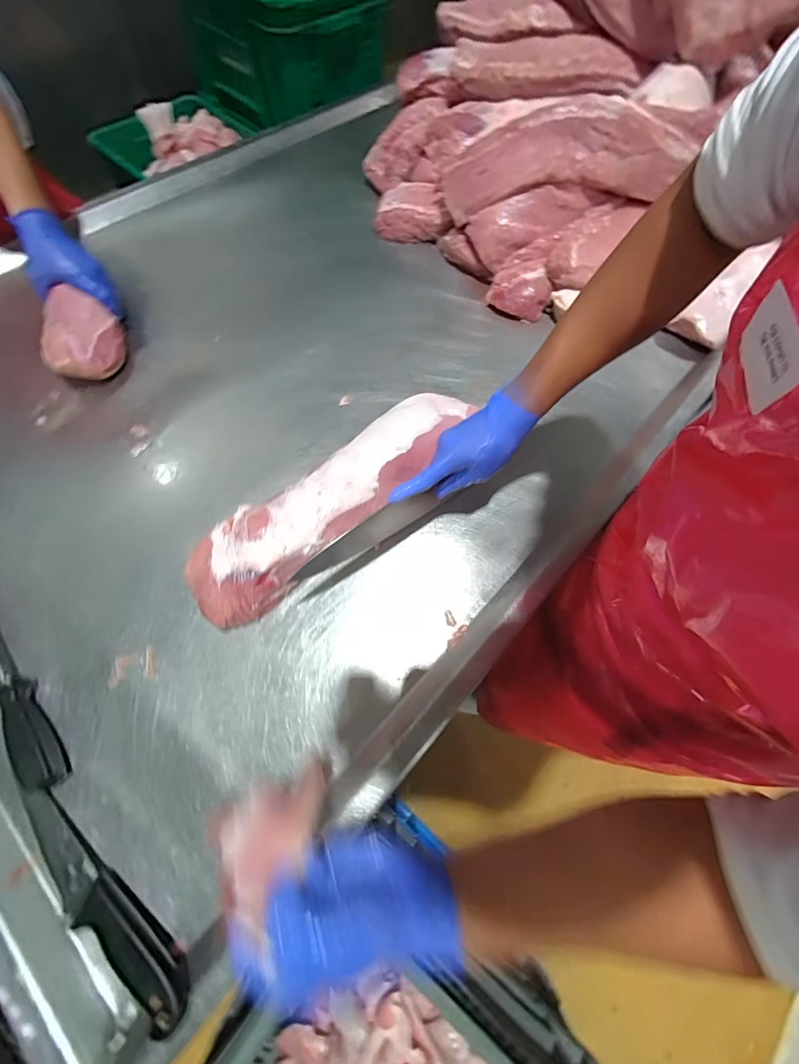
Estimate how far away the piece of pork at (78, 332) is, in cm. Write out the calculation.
Edges: (79, 289), (79, 381)
Actual span ≈ 14.7 cm
Span in pixels = 381 − 289 = 92 px
Focal length ≈ 390 px
Distance = focal length × actual span ÷ span in pixels = 390 × 14.7 ÷ 92 = 62.3 cm
